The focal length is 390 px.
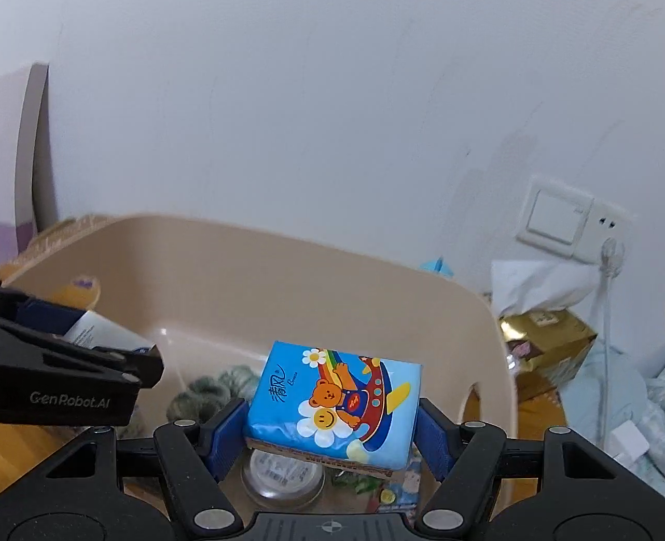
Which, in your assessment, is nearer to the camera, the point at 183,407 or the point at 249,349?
the point at 183,407

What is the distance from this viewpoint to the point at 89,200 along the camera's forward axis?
1.934ft

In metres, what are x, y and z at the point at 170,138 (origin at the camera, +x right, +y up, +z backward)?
(-0.233, 0.198, -0.510)

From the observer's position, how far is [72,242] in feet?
0.79

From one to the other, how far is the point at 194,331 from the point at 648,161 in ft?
1.89

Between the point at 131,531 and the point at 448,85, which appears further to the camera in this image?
the point at 448,85

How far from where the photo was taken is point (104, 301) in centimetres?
28.1

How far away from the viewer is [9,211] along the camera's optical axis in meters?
0.51

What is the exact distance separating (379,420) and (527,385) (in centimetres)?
24.3

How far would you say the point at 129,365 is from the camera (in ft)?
0.51

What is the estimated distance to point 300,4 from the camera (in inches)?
15.59

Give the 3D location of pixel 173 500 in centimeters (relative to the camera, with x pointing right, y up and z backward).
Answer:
(-3.0, -4.1, -5.8)

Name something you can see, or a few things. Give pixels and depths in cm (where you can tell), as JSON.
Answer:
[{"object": "clear round lid", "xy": [282, 476]}, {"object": "blue cartoon tissue pack", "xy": [334, 403], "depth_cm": 12.6}]

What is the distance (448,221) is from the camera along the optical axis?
0.48 meters

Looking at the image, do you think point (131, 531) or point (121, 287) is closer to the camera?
point (131, 531)

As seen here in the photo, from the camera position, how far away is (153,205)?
56.5 cm

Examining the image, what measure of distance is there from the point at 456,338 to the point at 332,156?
30.4 cm

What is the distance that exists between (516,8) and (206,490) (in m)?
0.51
